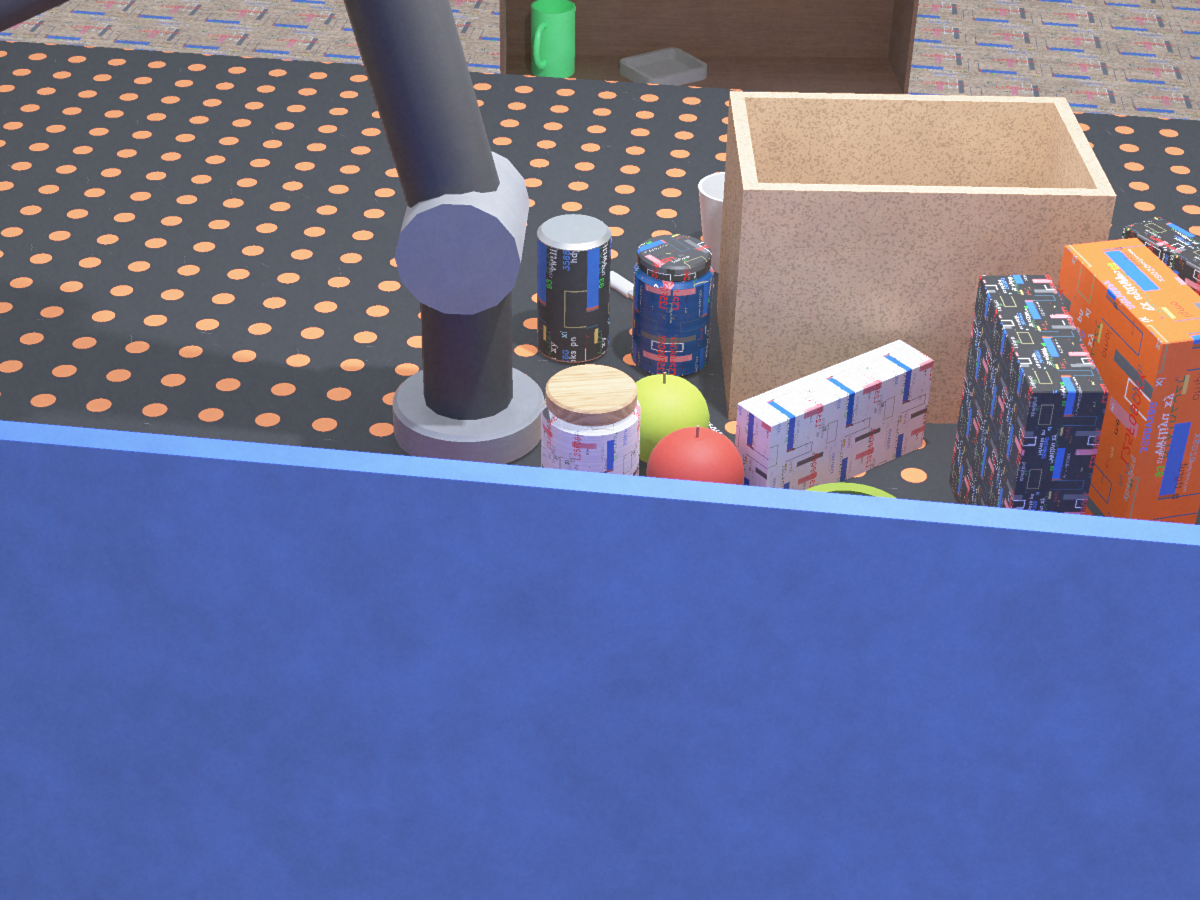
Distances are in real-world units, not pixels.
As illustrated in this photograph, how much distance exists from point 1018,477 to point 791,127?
18.60 inches

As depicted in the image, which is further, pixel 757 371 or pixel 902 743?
pixel 757 371

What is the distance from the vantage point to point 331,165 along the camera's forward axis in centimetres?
202.5

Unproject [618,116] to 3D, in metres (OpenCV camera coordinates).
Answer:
(0.021, -0.387, 2.149)

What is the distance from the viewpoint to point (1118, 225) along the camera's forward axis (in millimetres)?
1937

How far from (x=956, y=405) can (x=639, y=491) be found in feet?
1.961

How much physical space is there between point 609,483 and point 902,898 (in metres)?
0.367

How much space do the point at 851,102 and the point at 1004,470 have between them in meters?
0.439

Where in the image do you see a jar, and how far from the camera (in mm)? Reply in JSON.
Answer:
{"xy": [672, 305], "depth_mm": 1617}

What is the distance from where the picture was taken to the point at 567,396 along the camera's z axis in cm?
143.5

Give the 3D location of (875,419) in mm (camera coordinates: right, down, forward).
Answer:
(226, -25, 1520)

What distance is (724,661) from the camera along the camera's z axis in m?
1.136

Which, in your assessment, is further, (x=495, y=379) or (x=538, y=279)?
(x=538, y=279)

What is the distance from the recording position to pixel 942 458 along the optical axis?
156.6cm

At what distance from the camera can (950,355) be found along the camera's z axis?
5.162 feet

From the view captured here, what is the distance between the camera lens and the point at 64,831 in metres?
1.296

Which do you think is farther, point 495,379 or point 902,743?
point 495,379

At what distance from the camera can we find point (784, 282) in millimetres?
1535
